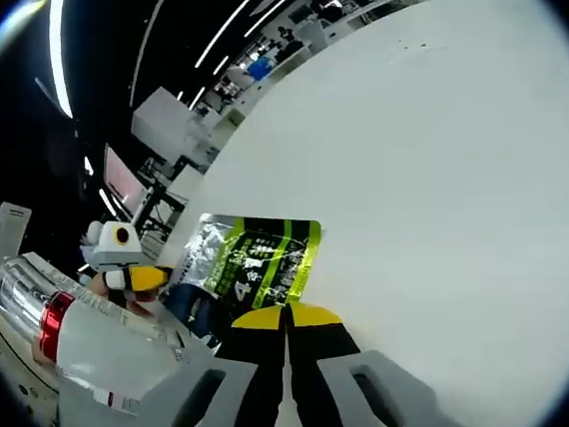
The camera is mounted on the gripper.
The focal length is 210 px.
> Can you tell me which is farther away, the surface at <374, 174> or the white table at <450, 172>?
surface at <374, 174>
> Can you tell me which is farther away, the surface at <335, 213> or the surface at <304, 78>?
surface at <304, 78>
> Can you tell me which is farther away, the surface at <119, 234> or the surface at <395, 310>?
surface at <119, 234>
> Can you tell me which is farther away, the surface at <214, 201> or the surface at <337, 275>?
surface at <214, 201>
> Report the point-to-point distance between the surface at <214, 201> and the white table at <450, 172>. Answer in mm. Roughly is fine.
377
